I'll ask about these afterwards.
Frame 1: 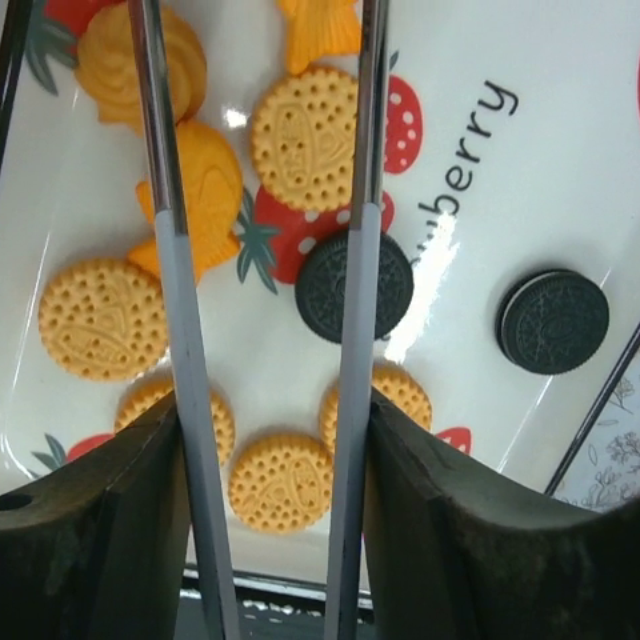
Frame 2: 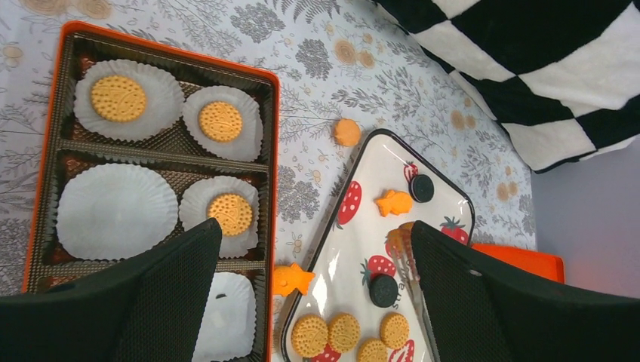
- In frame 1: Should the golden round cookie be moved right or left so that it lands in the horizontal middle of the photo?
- Right.
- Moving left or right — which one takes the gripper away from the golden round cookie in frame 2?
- Right.
